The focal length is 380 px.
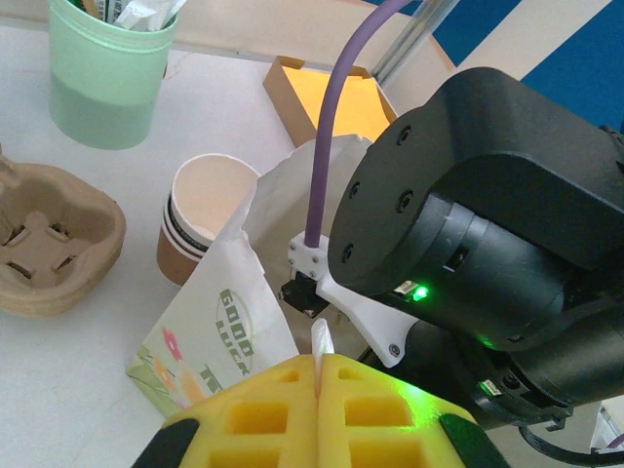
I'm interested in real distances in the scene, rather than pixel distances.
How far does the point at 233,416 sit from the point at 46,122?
1.534 ft

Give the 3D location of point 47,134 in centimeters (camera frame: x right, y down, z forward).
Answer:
(-28.4, -10.6, 40.6)

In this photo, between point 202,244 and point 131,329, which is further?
point 131,329

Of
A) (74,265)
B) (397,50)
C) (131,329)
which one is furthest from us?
(397,50)

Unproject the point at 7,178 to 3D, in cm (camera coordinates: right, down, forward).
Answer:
(-23.8, -4.2, 29.6)

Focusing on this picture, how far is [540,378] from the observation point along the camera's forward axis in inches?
5.23

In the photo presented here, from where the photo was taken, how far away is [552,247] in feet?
0.298

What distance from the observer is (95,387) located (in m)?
0.316

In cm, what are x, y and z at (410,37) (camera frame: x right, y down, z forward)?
(21.0, -41.9, 81.4)

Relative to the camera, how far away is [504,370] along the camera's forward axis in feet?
0.470

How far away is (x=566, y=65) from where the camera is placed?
2.081 feet

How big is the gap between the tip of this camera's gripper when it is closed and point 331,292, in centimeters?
9.5

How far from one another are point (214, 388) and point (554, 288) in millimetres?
180

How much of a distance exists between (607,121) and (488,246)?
0.693 meters

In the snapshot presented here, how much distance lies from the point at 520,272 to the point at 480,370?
71mm

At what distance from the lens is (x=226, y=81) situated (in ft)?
1.950

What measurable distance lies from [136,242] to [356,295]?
0.292 metres

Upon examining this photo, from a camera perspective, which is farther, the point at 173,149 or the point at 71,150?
the point at 173,149

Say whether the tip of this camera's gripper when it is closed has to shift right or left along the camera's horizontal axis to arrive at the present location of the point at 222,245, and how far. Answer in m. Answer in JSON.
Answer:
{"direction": "left", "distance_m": 0.039}

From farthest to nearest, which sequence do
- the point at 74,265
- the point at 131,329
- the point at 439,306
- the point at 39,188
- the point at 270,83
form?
the point at 270,83, the point at 131,329, the point at 39,188, the point at 74,265, the point at 439,306

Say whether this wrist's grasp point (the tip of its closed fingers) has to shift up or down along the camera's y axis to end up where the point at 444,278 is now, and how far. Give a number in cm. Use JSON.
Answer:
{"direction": "up", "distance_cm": 2.4}

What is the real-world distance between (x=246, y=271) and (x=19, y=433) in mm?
264

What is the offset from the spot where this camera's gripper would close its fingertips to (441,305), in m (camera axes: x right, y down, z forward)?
(0.033, -0.016, 0.008)

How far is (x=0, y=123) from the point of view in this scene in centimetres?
38.7

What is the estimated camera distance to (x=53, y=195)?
313 mm

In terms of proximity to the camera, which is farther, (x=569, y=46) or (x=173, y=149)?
(x=569, y=46)

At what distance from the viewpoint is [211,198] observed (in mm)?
374
